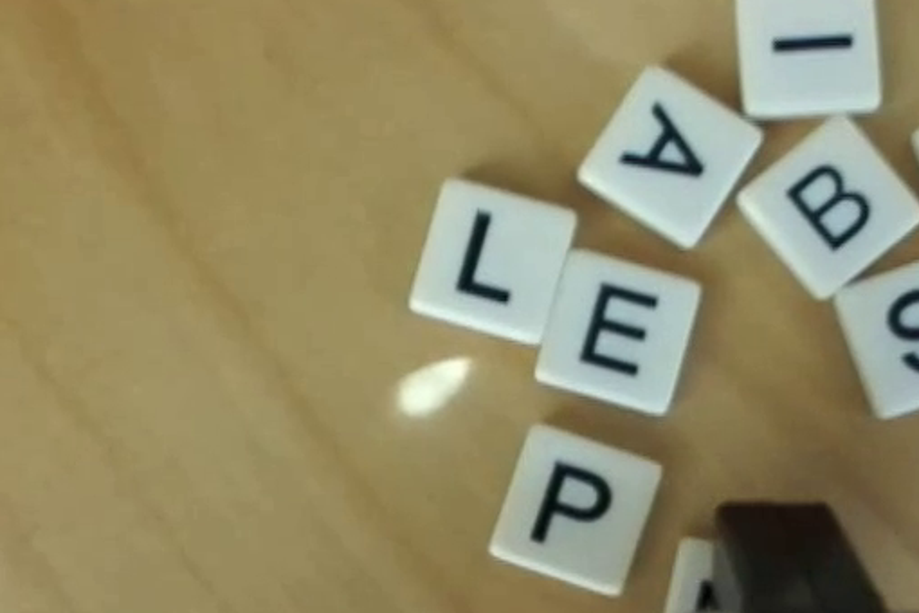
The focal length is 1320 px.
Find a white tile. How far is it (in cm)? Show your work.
Position in the image: (669, 157)
Edge pixels: (632, 217), (707, 96)
Size in the image = sqrt((707 - 632)**2 + (217 - 96)**2) = 142 px
Actual size ~ 1.9 cm
Depth = focal length * actual size / size in the image = 1320 * 1.9 / 142 = 17.7 cm
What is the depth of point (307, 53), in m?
0.18
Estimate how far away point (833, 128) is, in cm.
17.8
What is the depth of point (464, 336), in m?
0.18
